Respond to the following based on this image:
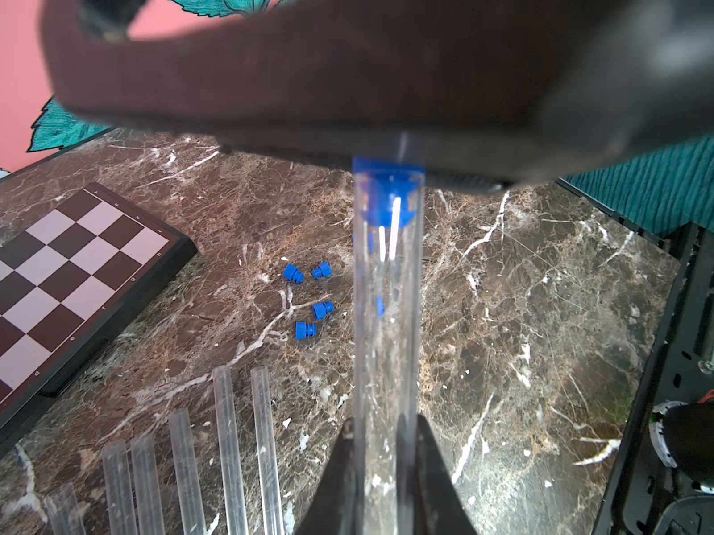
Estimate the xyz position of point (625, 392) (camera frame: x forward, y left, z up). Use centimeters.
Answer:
(30.3, -28.8, -12.5)

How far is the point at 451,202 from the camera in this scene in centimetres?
41.3

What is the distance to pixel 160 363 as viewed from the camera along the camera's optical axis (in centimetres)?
30.9

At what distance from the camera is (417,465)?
6.7 centimetres

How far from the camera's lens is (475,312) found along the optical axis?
0.34 metres

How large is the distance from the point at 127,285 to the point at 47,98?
0.30 metres

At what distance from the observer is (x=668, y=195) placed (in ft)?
1.32

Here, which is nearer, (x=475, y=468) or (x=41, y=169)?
(x=475, y=468)

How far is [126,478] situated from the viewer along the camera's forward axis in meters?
0.27

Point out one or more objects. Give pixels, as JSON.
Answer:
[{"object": "blue stopper", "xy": [386, 194]}, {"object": "clear test tube", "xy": [386, 323]}]

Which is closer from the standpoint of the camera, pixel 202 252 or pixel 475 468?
pixel 475 468

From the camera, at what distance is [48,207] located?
385 millimetres

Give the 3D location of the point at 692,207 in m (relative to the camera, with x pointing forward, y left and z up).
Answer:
(0.393, -0.482, 0.081)

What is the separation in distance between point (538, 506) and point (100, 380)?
0.41 m

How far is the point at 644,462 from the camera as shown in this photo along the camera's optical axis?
0.27 meters

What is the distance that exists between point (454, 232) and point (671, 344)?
27.0 cm

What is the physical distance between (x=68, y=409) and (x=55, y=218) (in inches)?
7.40

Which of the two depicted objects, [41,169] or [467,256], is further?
[41,169]
